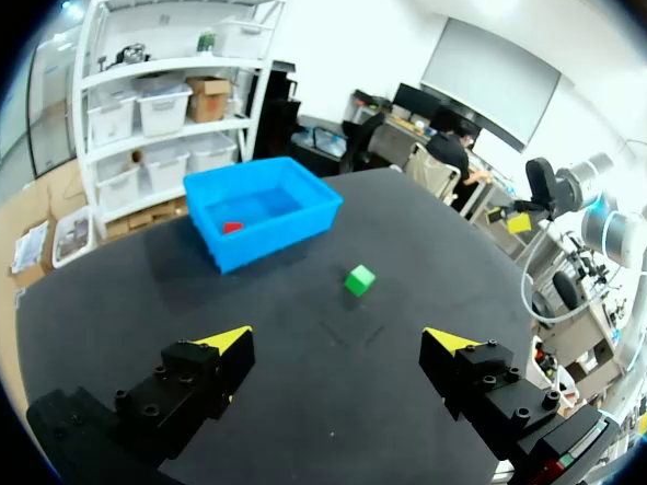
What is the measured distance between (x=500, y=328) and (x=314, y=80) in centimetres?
234.2

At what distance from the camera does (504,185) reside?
1925 mm

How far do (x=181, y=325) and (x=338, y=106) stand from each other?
2625mm

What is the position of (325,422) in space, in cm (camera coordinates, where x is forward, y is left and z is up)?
(19.5, 0.1, -19.4)

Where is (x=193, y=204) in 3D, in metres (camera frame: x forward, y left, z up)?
(0.290, 0.186, 0.055)

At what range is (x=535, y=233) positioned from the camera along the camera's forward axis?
1.844m

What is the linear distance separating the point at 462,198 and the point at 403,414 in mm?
2415

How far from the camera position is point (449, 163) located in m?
1.593

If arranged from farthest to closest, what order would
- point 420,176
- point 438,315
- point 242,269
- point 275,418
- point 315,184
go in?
point 420,176 > point 315,184 > point 438,315 > point 242,269 > point 275,418

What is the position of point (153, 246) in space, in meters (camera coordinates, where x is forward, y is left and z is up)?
(0.289, 0.265, -0.006)

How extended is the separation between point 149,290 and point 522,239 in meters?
3.079

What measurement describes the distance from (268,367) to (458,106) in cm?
354.0

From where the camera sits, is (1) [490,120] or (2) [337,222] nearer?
(2) [337,222]

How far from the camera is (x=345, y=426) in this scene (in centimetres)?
19.5

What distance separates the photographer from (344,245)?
0.419 m

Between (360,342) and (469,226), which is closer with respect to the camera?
(360,342)

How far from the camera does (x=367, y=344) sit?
283 mm

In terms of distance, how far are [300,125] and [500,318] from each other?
1941 millimetres

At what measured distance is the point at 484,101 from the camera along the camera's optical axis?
208.8 cm

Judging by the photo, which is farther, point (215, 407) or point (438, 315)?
point (438, 315)

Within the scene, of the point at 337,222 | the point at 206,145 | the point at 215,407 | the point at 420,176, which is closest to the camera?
the point at 215,407

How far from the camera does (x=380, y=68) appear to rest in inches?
83.88

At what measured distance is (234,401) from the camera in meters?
0.186
